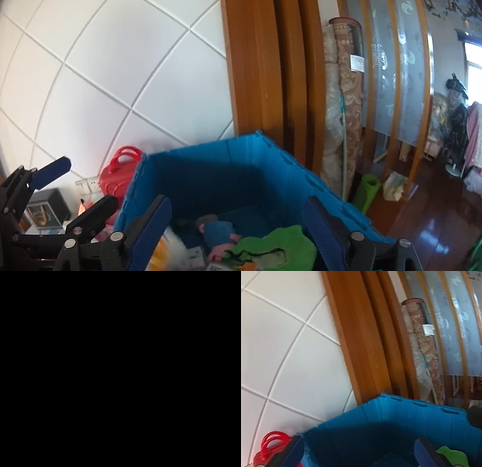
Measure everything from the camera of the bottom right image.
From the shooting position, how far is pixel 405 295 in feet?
4.281

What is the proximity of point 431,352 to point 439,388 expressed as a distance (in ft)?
0.994

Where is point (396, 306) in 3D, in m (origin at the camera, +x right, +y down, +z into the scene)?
(0.231, -0.418, 0.921)

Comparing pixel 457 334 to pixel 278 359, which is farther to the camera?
pixel 457 334

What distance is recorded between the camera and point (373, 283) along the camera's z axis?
81.3 cm

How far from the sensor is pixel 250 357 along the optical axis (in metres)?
0.545

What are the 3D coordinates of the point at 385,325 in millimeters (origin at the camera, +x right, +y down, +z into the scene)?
(140, -255, 843)

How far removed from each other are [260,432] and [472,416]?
2.491 feet

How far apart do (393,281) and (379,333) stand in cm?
74.9

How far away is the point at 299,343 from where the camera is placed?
69.6 cm

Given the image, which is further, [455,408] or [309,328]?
[309,328]

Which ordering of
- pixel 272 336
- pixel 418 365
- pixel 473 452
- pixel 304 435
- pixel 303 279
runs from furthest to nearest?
pixel 418 365
pixel 303 279
pixel 272 336
pixel 304 435
pixel 473 452

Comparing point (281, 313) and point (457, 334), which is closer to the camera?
point (281, 313)

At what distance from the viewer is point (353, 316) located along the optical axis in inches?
30.13

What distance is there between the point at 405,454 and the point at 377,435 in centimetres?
15.3

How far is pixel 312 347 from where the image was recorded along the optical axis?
29.06 inches

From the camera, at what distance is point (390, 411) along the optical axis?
59.7 cm

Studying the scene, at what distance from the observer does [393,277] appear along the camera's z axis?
4.033ft

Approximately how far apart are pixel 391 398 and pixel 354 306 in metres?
0.519

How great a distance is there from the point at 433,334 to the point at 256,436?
4.500ft

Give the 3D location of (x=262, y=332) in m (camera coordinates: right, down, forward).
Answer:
(-0.457, -0.195, 0.583)

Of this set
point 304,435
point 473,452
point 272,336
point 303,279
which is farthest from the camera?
point 303,279

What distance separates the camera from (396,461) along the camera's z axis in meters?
0.561
